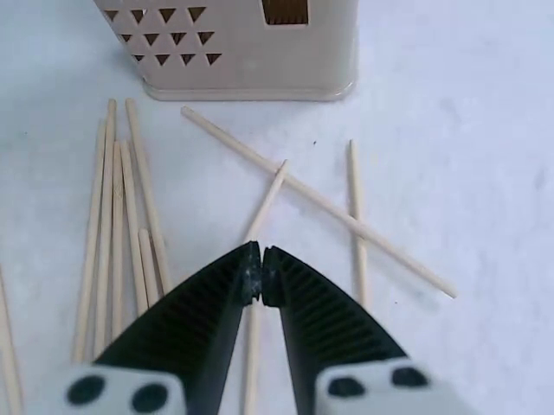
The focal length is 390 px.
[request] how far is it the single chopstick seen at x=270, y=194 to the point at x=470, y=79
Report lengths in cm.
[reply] approximately 14.5 cm
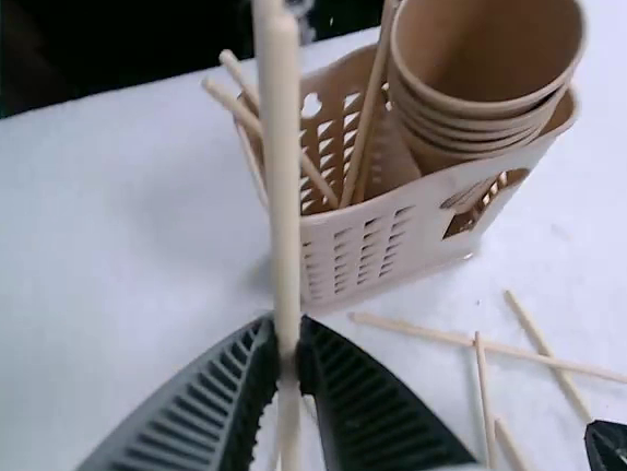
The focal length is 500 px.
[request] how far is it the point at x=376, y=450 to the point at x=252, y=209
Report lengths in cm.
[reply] approximately 28.3 cm
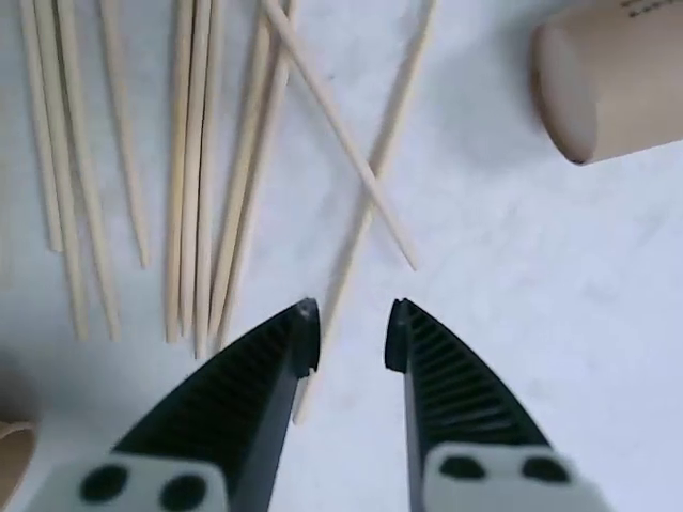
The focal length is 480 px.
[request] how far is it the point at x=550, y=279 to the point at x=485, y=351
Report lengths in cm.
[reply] approximately 4.4 cm
